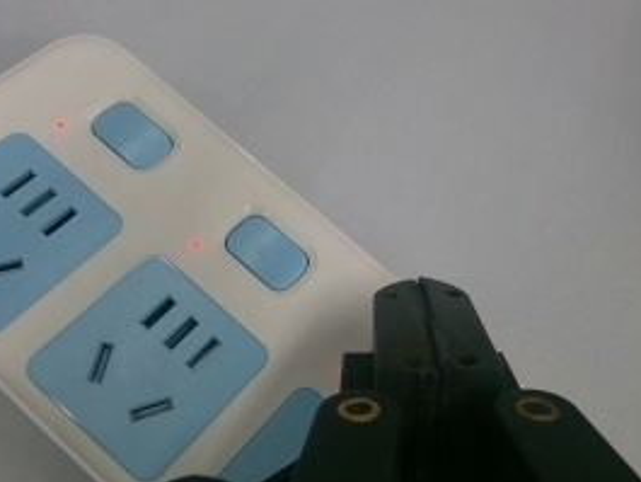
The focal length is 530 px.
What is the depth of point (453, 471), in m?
0.08
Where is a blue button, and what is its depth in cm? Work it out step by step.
Position in the image: (131, 134)
Endpoints: (105, 109), (157, 160)
Span in the image = √((157 − 105)² + (160 − 109)²) = 73 px
Real span ≈ 1.7 cm
Depth = focal length × real span / span in the image = 530 × 1.7 / 73 = 12.3 cm
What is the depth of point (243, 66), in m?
0.17
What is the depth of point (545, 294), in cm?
15.7
